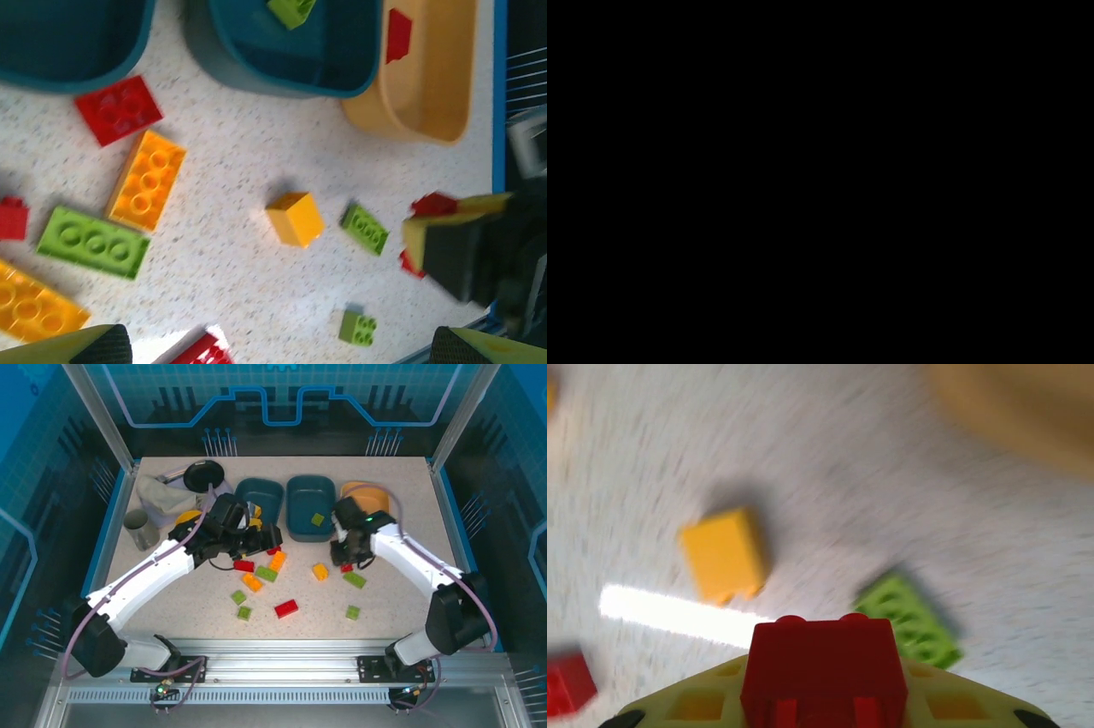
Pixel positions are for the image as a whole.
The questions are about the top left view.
### The gripper should point straight at the red lego at (398, 34). How far must it move in each in-plane direction, in cm?
Right 12.0 centimetres, then up 6.9 centimetres.

### Would moving the gripper 27 centimetres in its pointing direction leave it still before the red lego at (398, 34)? Answer yes or no.
Yes.

